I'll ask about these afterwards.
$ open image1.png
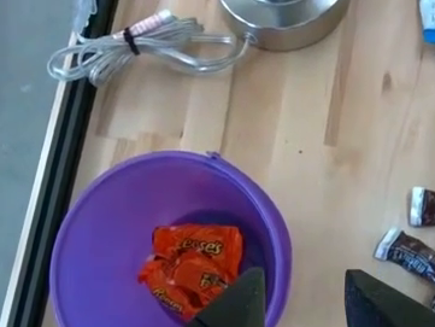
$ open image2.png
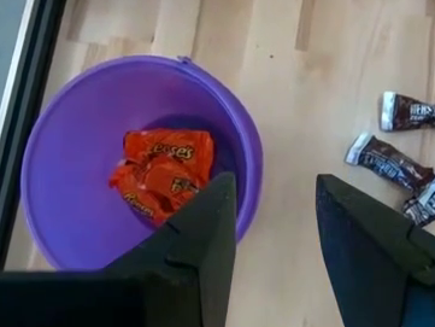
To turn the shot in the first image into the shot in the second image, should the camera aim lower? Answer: Yes
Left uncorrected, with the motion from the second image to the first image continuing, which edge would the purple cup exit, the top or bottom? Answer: Bottom
